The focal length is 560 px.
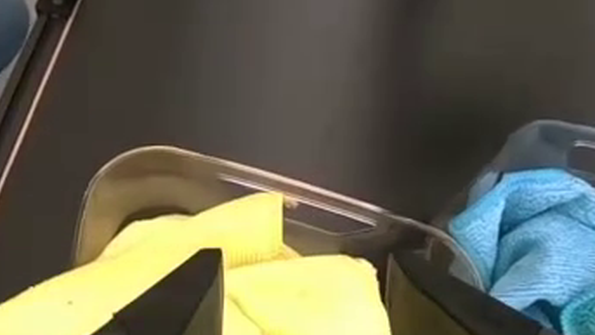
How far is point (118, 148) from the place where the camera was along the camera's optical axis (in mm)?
340

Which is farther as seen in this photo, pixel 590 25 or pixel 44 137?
pixel 590 25

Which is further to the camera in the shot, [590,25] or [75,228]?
[590,25]

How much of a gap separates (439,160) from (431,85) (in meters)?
0.06

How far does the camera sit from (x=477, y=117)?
0.41m

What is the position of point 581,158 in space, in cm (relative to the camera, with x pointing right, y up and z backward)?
(14.8, 0.4, -30.4)

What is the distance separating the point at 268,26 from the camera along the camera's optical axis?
0.40 m

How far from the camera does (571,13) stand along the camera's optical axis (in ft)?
1.53

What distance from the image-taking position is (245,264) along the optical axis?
0.21 metres

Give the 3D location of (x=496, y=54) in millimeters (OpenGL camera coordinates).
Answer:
(149, 85, -433)

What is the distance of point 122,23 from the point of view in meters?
0.37

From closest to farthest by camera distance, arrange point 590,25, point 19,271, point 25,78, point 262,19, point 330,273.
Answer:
point 330,273 < point 19,271 < point 25,78 < point 262,19 < point 590,25

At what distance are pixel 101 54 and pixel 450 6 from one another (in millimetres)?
264

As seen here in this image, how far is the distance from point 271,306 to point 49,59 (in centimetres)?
24.9

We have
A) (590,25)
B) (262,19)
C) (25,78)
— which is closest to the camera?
(25,78)

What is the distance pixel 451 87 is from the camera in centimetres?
41.3

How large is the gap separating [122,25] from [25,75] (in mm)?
71

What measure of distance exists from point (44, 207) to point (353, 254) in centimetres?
18.0

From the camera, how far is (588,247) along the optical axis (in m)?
0.25

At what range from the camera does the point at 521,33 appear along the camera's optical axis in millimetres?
447

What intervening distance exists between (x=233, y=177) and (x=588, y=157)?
18.9cm

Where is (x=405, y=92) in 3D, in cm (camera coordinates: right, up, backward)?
(7.4, 5.2, -40.2)

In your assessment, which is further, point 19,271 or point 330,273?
point 19,271
